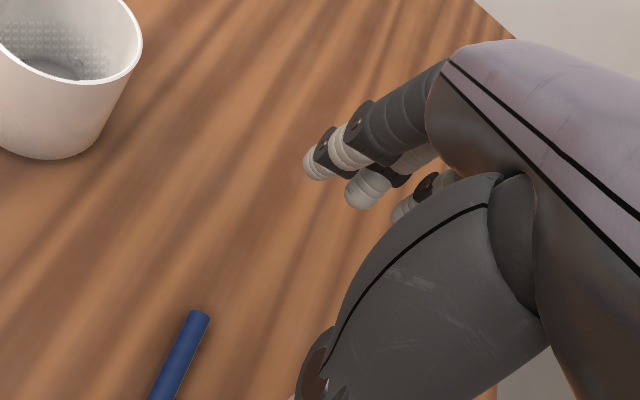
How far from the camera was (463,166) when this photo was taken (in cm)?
10.3

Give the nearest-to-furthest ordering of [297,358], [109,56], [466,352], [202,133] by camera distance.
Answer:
1. [466,352]
2. [109,56]
3. [297,358]
4. [202,133]

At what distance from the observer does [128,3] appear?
1.556 feet

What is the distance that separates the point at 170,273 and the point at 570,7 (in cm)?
122.6

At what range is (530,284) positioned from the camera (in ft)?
0.239

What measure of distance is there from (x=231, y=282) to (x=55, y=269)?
12.3 centimetres

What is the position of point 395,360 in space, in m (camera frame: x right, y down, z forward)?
(0.012, 0.025, 0.084)

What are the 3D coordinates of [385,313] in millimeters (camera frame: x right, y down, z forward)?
(10, 18, 83)

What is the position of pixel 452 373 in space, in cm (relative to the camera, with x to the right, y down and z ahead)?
(2.0, 2.6, 8.1)

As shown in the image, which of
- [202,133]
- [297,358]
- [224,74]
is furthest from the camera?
[224,74]

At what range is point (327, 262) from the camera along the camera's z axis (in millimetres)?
470

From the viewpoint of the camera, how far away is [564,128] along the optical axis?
2.87 inches

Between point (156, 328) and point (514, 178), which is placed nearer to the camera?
point (514, 178)

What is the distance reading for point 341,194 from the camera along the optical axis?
1.697 feet

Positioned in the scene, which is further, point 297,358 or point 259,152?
point 259,152

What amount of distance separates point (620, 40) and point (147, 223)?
1.292m

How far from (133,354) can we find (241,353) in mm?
77

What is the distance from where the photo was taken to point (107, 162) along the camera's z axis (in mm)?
395

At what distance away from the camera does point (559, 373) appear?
185.2cm

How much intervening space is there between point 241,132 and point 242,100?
0.122ft

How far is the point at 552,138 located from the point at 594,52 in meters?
1.447

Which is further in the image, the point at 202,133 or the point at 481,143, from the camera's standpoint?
the point at 202,133

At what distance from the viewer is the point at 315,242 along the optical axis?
0.472m
